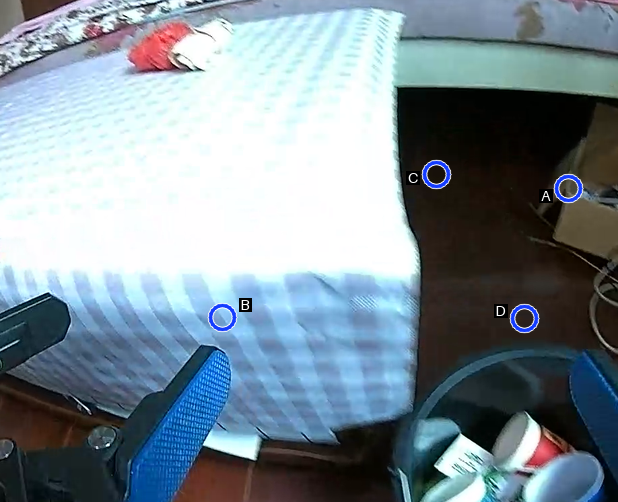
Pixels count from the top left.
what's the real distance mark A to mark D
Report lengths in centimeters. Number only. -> 28.6
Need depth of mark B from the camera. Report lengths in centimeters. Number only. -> 23.2
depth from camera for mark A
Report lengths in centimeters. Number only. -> 68.5
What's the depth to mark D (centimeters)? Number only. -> 62.7
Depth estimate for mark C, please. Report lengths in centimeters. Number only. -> 93.2
